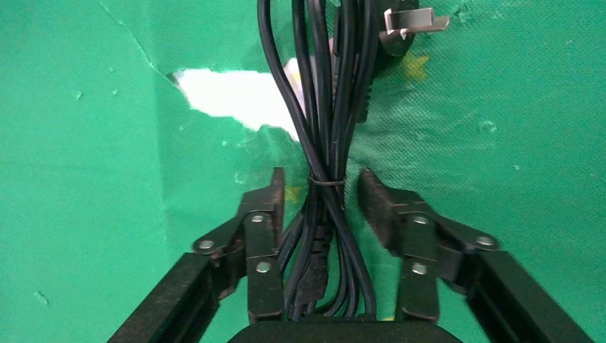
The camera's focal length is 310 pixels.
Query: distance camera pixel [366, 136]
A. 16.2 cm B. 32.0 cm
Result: A. 16.2 cm
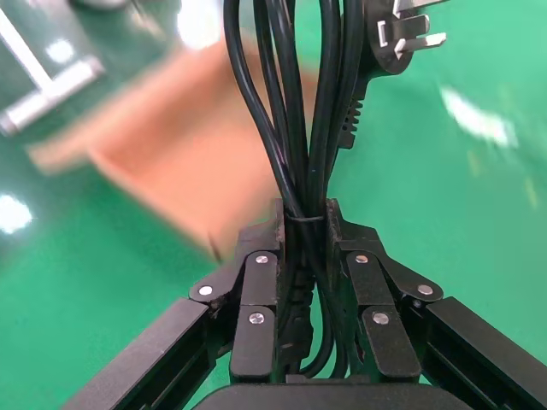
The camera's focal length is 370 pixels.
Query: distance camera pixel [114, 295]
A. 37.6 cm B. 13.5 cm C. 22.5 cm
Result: A. 37.6 cm
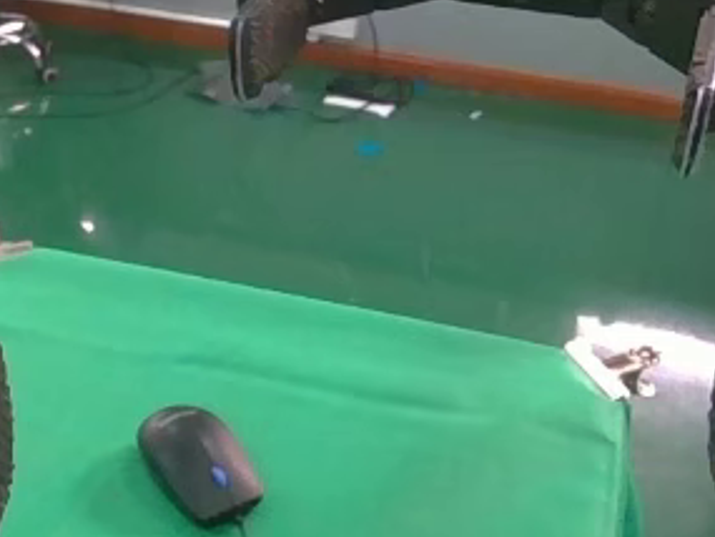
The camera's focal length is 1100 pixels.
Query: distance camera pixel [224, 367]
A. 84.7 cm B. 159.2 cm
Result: A. 84.7 cm
